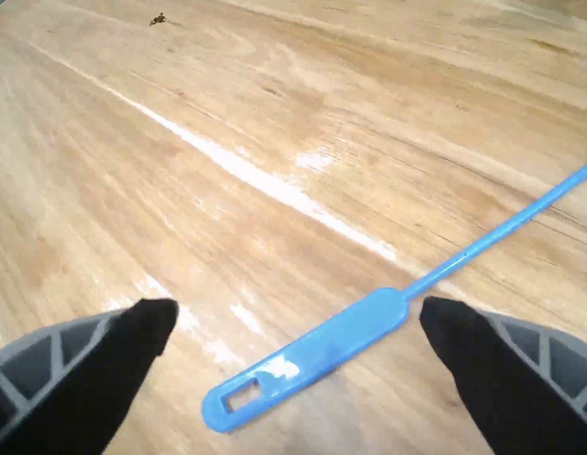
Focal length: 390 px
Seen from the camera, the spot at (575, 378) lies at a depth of 6.9cm.
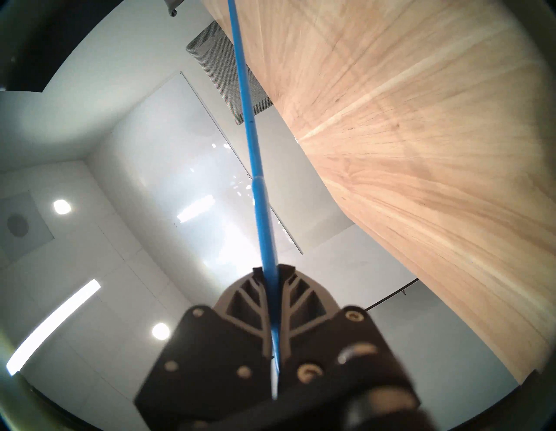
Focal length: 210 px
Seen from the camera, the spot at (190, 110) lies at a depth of 231.2cm.
